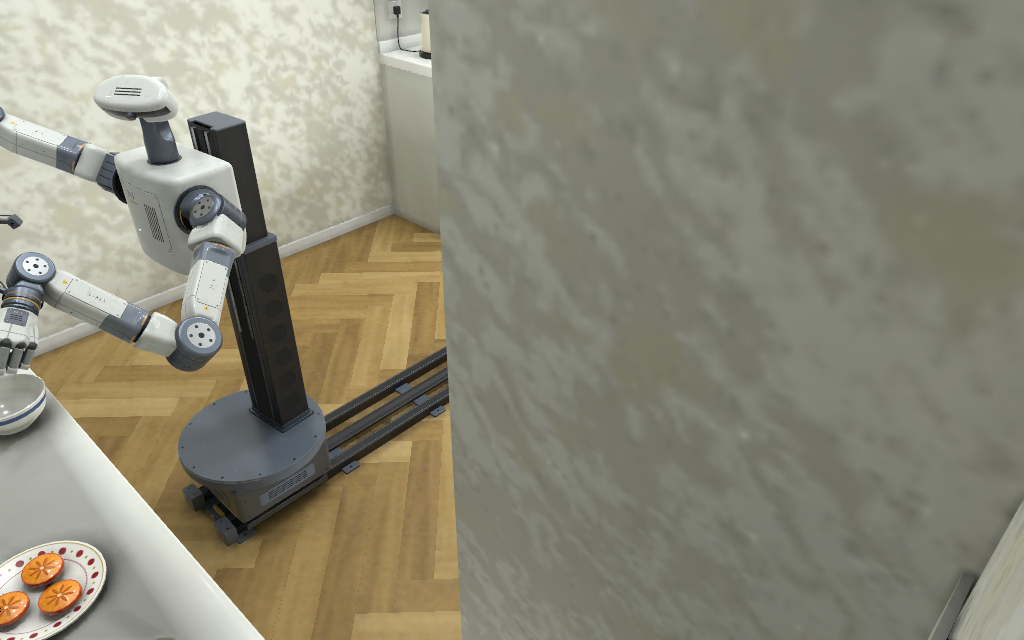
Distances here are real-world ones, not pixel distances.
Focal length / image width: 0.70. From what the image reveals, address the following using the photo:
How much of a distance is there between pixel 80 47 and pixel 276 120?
902 mm

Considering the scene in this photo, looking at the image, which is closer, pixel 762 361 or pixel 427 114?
pixel 762 361

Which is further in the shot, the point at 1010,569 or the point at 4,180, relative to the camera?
the point at 4,180

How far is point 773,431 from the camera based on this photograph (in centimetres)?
49.0

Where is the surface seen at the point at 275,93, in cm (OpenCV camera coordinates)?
(-113.4, -108.6, 348.9)

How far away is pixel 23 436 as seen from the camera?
136.3cm

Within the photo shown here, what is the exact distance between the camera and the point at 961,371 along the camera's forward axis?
0.389 metres

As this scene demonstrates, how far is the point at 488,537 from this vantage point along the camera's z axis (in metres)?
0.826

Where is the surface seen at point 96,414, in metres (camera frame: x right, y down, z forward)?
(-1.603, 0.365, 2.809)

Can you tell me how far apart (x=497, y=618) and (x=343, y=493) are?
5.554ft

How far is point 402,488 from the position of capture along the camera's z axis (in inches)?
98.34

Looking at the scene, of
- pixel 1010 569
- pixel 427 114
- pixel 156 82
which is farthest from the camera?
pixel 427 114

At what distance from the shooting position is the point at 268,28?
334.1 cm

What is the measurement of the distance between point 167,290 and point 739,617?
3413 mm

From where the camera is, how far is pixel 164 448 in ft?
8.710

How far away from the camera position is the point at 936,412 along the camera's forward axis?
0.407 m

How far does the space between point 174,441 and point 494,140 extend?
2.525 metres

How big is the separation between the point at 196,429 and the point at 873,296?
7.654 ft

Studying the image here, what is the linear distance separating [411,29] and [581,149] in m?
3.757

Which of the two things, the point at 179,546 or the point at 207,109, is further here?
the point at 207,109

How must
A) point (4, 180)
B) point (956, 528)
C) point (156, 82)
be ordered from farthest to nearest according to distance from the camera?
point (4, 180) → point (156, 82) → point (956, 528)

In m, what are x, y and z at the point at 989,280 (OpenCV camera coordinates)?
(0.237, -0.020, 0.362)

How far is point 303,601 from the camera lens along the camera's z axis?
2.125 metres
